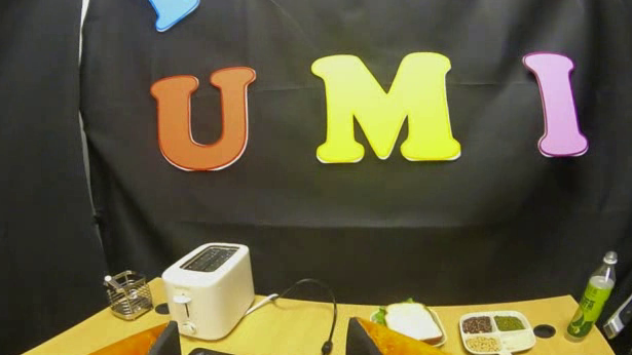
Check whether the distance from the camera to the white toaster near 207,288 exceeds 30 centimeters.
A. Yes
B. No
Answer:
A
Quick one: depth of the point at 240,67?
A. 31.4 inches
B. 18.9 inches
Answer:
A
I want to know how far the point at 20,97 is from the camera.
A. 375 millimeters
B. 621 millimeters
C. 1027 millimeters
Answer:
B
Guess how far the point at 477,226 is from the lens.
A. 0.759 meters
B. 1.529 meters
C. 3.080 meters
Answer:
A
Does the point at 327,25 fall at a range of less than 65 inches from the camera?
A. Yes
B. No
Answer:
A
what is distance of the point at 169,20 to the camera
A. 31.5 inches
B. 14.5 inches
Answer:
A
